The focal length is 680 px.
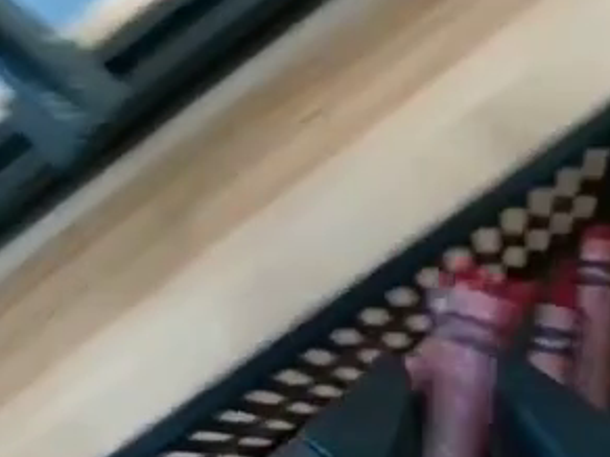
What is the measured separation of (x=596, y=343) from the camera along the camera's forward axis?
0.150 m

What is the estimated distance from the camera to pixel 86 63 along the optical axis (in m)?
0.183

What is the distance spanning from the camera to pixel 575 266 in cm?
15.8

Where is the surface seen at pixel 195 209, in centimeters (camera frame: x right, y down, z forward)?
(-3.0, -0.5, 19.4)

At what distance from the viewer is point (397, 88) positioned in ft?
0.617

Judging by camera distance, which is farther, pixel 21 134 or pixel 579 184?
pixel 21 134

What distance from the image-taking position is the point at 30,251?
0.661ft

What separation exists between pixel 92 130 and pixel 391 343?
9.4 centimetres

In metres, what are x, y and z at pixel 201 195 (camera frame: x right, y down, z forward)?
(-0.028, -0.009, 0.194)

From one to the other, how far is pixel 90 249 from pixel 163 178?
0.028m

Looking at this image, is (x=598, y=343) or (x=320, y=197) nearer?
(x=598, y=343)

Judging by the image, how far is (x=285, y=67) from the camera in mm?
197

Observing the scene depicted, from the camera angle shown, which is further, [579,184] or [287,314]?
[287,314]

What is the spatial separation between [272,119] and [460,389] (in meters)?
0.092

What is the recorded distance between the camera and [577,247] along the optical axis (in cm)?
15.9

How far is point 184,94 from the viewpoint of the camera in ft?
0.647

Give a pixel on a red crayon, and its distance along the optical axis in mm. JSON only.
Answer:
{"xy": [454, 412], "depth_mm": 145}

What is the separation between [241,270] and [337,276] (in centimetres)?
2.6
